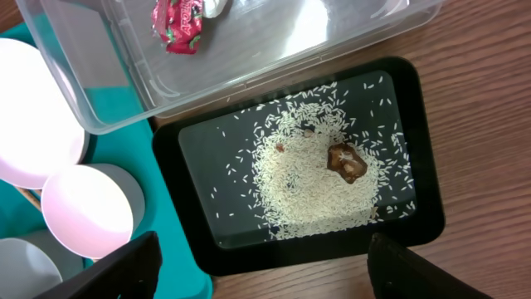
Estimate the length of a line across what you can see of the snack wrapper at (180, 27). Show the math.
True size ≈ 4.6 cm
Endpoints: (153, 27), (202, 27)
Apparent size = 202 − 153 = 49 px
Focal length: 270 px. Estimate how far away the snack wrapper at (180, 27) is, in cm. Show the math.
Distance from the camera = focal length × true size / apparent size = 270 × 4.6 / 49 = 25.3 cm
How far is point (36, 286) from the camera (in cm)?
40.4
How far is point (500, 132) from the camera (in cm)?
26.9
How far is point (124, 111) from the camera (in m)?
0.27
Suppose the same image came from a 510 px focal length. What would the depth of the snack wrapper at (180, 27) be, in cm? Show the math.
Distance from the camera = focal length × true size / apparent size = 510 × 4.6 / 49 = 47.9 cm
